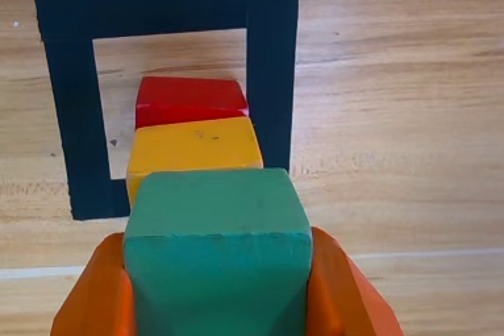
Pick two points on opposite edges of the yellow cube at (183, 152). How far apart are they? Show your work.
True span ~ 4.1 cm
Endpoints: (127, 169), (254, 133)
Apparent span = sqrt((254 - 127)**2 + (169 - 133)**2) = 132 px
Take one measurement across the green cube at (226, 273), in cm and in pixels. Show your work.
True span ~ 3.9 cm
Endpoints: (131, 277), (309, 271)
Apparent span = sqrt((309 - 131)**2 + (277 - 271)**2) = 178 px
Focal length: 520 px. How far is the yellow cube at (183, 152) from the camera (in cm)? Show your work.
Distance = focal length * true span / apparent span = 520 * 4.1 / 132 = 16.2 cm
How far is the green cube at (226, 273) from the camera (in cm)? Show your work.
Distance = focal length * true span / apparent span = 520 * 3.9 / 178 = 11.4 cm
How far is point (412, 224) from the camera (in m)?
0.249
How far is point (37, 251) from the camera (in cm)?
25.8
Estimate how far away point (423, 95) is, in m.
0.219
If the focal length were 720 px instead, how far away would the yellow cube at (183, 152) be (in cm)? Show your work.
Distance = focal length * true span / apparent span = 720 * 4.1 / 132 = 22.4 cm
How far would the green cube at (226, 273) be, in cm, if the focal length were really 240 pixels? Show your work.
Distance = focal length * true span / apparent span = 240 * 3.9 / 178 = 5.3 cm
